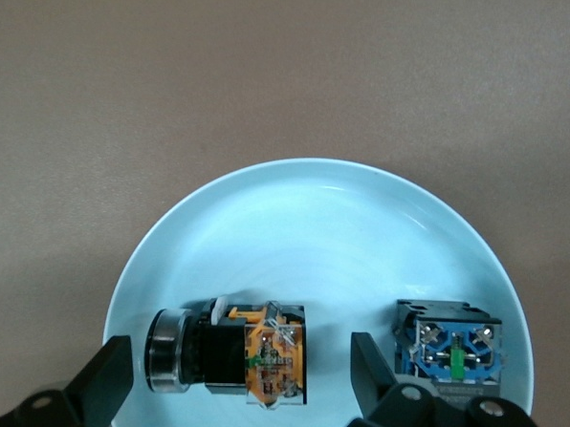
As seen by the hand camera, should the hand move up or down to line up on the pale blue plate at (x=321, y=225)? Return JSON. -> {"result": "up"}
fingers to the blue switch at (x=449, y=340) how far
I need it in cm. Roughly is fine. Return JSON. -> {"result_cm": 8}
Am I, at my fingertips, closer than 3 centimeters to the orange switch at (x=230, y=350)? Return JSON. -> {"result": true}
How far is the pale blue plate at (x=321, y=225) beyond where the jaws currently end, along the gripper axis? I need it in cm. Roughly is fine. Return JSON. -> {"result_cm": 1}
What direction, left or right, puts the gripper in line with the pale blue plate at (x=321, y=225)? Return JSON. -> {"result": "right"}
